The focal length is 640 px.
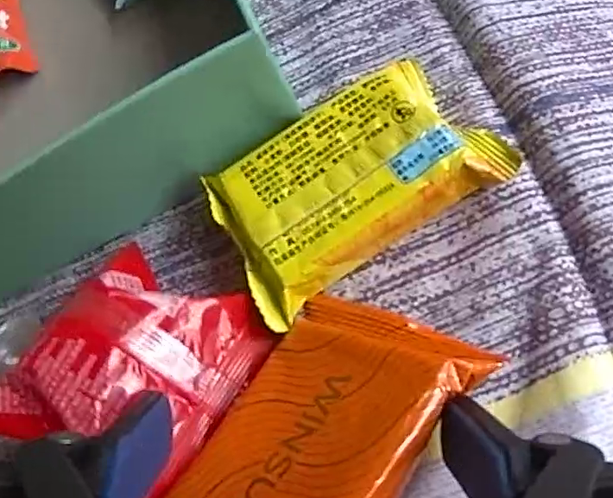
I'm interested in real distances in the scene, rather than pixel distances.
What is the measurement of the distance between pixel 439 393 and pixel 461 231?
0.077 m

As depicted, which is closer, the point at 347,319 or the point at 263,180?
the point at 347,319

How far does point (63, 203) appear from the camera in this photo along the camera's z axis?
0.211m

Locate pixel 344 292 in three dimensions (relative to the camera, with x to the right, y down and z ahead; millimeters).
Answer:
(12, 14, 202)

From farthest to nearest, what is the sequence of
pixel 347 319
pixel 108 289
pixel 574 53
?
pixel 574 53 → pixel 108 289 → pixel 347 319

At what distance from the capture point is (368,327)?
160 mm

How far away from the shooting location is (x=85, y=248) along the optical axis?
238 mm

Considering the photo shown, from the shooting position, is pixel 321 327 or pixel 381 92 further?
pixel 381 92

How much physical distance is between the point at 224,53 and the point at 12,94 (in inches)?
6.57

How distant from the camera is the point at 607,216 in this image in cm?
18.2

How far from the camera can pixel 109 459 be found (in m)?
0.097

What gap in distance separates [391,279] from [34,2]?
26.7 centimetres

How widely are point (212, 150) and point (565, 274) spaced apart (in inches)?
4.83

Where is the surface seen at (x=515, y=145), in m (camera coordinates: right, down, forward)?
(0.070, -0.035, 0.206)

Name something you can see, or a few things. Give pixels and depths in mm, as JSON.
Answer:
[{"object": "red packet", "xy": [125, 374], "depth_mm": 176}, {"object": "yellow packet", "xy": [350, 184], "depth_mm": 196}, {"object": "green box", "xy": [3, 193], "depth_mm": 196}, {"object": "orange packet", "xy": [305, 460], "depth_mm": 137}]

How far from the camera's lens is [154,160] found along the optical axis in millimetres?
211

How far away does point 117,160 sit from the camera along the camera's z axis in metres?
0.204

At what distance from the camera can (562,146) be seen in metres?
0.194
